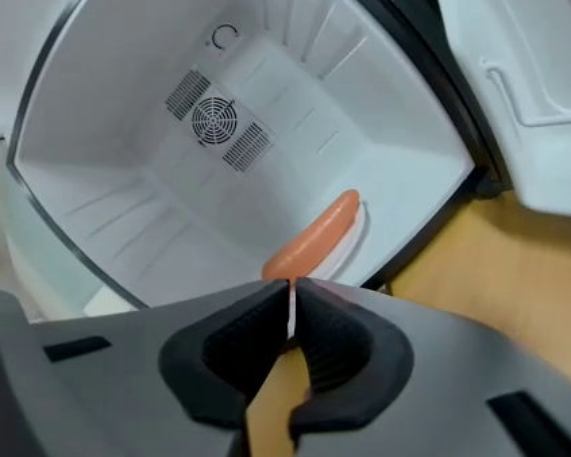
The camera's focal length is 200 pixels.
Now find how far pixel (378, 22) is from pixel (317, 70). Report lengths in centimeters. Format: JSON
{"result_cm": 16.8}
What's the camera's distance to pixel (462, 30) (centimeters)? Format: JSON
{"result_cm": 4.3}
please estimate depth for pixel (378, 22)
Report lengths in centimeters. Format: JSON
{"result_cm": 9.8}
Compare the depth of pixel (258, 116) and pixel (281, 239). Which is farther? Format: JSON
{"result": "pixel (281, 239)"}
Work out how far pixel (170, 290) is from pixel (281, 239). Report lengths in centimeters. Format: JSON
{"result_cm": 22.6}
